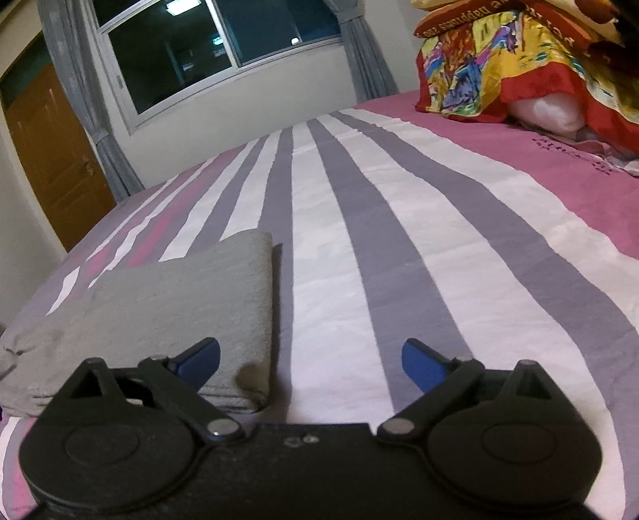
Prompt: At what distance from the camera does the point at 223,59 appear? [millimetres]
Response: It's roughly 1550 mm from the lens.

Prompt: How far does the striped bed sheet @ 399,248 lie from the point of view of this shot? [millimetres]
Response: About 231 mm.

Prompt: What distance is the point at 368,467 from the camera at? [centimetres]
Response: It's roughly 4.5 cm from the lens.

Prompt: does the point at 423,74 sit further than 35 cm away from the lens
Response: yes

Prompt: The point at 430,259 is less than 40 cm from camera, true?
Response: yes

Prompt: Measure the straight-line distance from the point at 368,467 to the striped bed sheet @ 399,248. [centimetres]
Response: About 20.3 cm.

